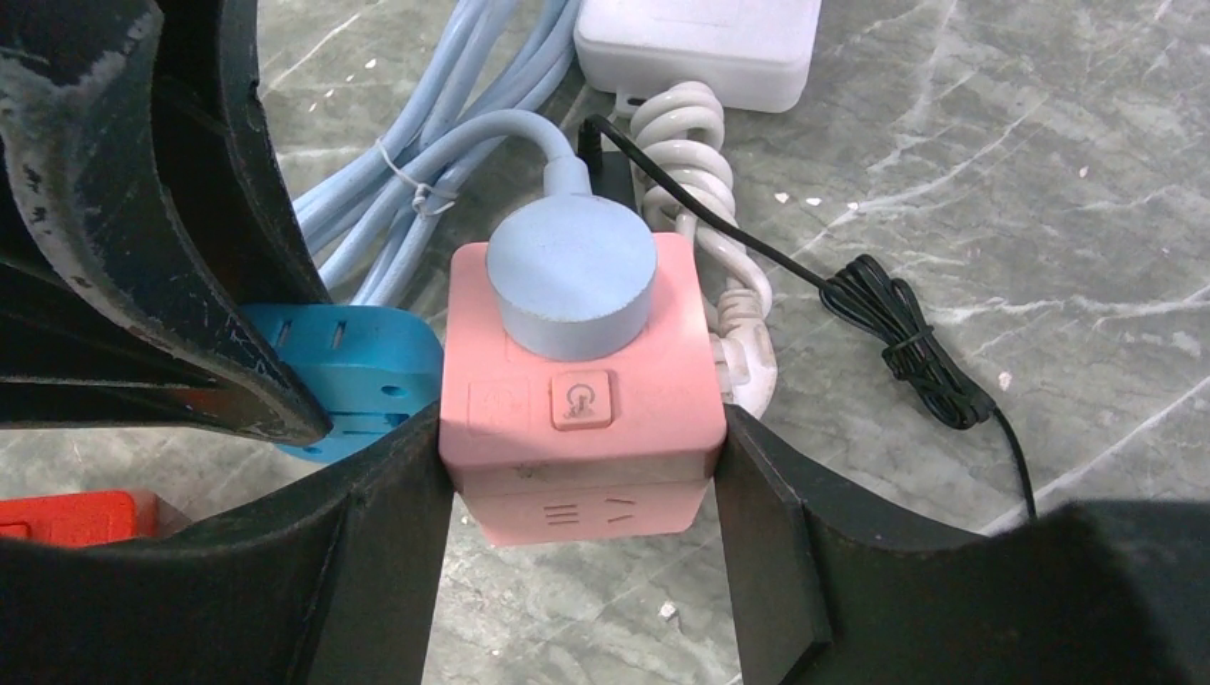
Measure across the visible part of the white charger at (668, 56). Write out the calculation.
Actual size: about 7.8 cm
Opposite edges: (578, 56), (811, 56)
Size in pixels = 811 - 578 = 233 px
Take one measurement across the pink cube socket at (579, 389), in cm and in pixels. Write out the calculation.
Actual size: about 5.7 cm
Opposite edges: (443, 396), (716, 383)
Size in pixels = sqrt((716 - 443)^2 + (396 - 383)^2) = 273 px
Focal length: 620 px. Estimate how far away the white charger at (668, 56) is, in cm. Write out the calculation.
Depth = focal length * actual size / size in pixels = 620 * 7.8 / 233 = 20.8 cm
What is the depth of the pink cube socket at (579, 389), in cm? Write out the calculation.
Depth = focal length * actual size / size in pixels = 620 * 5.7 / 273 = 12.9 cm
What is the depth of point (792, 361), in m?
0.21
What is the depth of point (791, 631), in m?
0.09
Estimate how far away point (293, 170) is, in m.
0.25
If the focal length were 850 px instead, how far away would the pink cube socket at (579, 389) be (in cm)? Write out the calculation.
Depth = focal length * actual size / size in pixels = 850 * 5.7 / 273 = 17.7 cm
